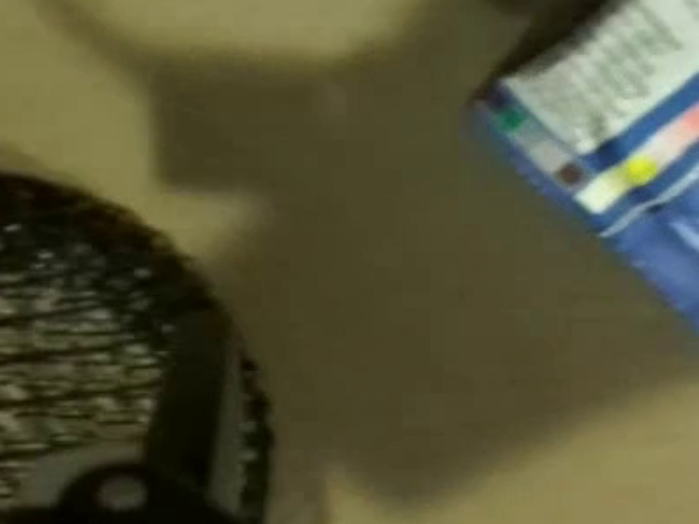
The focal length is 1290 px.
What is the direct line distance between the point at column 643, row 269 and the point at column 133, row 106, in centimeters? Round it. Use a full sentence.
distance from the point at column 643, row 269 to the point at column 133, row 106 is roughly 11 centimeters
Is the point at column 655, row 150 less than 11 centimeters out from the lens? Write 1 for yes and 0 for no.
0
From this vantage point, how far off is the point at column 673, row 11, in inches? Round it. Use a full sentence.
In this image, the depth of the point at column 673, row 11 is roughly 9 inches.
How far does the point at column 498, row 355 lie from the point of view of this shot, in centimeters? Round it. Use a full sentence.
Measured from the camera, the point at column 498, row 355 is 28 centimeters away.
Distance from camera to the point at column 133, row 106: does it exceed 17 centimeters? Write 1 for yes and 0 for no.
1
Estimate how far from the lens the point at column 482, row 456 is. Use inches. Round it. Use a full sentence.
The z-distance from the camera to the point at column 482, row 456 is 11 inches.
